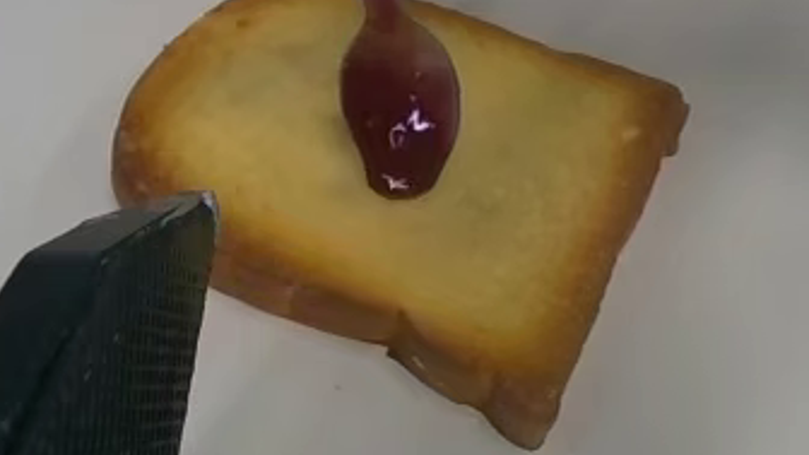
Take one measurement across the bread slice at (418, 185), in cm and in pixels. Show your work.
Physical size ≈ 13.0 cm
Opposite edges: (150, 66), (609, 271)
Apparent size = √((609 - 150)² + (271 - 66)²) = 503 px
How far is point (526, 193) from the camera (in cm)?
23.3
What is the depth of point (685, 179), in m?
0.274
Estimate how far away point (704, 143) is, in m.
0.284
